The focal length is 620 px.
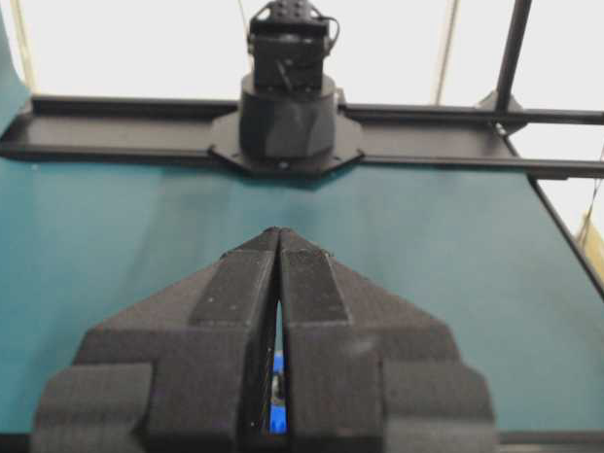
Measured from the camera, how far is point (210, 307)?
0.251 feet

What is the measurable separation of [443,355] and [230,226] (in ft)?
1.925

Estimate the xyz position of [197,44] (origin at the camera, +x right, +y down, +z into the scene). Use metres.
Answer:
(-0.209, -0.367, 1.238)

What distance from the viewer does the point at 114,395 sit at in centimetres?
6.0

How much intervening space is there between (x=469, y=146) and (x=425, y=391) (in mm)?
824

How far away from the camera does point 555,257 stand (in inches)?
24.87

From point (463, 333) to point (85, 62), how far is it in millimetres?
1017

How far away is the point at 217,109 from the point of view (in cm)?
89.1

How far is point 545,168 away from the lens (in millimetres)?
777

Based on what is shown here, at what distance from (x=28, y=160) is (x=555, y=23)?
1055 mm

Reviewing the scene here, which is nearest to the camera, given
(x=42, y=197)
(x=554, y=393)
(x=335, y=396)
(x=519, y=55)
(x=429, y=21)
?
(x=335, y=396)

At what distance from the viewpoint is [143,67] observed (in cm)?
127.1

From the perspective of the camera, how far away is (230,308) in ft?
0.251

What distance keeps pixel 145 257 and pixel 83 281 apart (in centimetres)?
6.3

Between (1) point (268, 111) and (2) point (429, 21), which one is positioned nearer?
(1) point (268, 111)

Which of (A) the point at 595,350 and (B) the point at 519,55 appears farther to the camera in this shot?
(B) the point at 519,55

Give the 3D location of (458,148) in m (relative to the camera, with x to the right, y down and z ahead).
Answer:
(0.211, -0.106, 0.837)

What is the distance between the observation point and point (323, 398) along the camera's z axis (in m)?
0.060

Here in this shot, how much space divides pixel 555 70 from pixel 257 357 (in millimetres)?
1367

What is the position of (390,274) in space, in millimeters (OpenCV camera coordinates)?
(84, 46, 591)

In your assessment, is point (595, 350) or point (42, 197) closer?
point (595, 350)

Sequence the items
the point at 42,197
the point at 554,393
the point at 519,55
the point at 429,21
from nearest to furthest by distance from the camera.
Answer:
the point at 554,393
the point at 42,197
the point at 519,55
the point at 429,21

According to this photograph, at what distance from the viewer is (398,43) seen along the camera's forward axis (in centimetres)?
124.3
